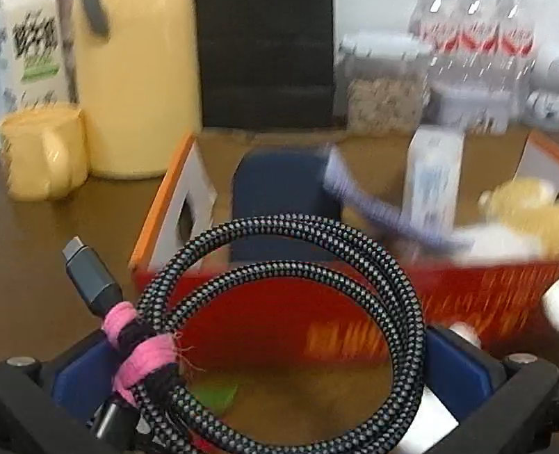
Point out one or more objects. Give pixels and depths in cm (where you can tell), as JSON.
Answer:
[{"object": "yellow mug", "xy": [42, 157], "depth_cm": 46.6}, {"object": "grey plug", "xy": [90, 275], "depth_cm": 14.0}, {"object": "coiled braided cable", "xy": [278, 345]}, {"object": "milk carton", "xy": [28, 46], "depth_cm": 54.1}]

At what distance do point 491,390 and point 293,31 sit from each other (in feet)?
1.89

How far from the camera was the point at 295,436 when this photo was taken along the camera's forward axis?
24.4 cm

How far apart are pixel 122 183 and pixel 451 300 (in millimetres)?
377

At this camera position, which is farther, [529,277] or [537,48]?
[537,48]

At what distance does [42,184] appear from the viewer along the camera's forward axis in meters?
0.48

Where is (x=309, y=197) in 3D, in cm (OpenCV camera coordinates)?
(1.9, -1.8, 32.2)

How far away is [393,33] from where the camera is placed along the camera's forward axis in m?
0.68

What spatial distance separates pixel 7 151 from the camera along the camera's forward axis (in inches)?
18.56

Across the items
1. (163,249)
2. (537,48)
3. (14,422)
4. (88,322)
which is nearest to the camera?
(14,422)

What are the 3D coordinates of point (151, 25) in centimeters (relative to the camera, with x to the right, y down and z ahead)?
(-12.8, -20.0, 48.0)

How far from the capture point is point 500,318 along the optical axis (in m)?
0.27

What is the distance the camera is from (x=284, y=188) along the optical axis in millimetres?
329

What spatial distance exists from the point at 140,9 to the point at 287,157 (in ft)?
0.83

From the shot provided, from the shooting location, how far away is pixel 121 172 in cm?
53.5

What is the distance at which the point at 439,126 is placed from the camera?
66.1 cm

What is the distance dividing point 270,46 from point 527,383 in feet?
1.94

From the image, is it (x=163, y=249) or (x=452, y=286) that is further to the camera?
(x=163, y=249)
